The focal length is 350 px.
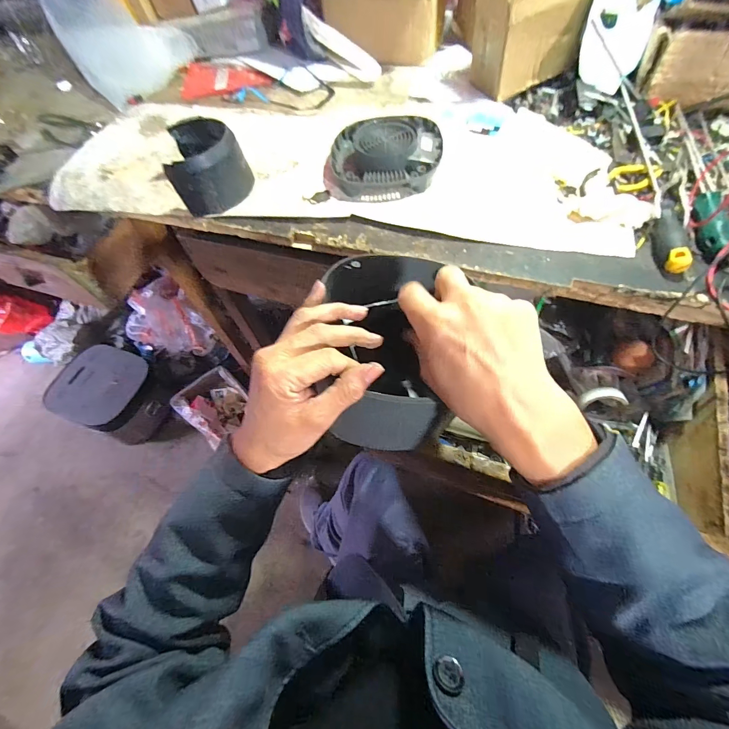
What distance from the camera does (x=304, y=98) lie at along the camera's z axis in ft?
2.105

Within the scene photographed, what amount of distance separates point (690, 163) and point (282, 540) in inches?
45.30

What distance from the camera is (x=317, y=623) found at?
0.272m

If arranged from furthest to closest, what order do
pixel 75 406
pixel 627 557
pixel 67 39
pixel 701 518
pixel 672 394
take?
1. pixel 75 406
2. pixel 67 39
3. pixel 672 394
4. pixel 701 518
5. pixel 627 557

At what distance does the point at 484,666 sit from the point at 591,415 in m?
0.369

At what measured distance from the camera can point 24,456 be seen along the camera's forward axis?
4.135 ft

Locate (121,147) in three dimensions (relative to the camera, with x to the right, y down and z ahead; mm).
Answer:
(-442, -394, 629)

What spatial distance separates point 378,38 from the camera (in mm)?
635

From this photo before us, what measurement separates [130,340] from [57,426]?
43.4 centimetres

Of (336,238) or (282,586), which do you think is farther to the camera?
(282,586)

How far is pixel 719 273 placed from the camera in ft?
1.271

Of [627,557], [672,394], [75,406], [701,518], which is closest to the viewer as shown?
[627,557]

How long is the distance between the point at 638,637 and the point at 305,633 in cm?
22.9

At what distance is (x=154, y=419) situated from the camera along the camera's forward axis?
1217 millimetres

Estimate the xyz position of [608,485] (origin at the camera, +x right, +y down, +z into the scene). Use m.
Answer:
(0.154, 0.076, 0.219)

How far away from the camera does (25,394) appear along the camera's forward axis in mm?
1387

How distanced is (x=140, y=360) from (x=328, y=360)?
44.94 inches

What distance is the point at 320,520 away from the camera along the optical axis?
0.911 m

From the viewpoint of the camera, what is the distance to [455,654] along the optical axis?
0.807ft

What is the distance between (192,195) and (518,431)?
50.9 centimetres

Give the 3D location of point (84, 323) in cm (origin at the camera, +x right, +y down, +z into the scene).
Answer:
(-96.8, -14.0, 119.6)

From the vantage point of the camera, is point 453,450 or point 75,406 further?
point 75,406
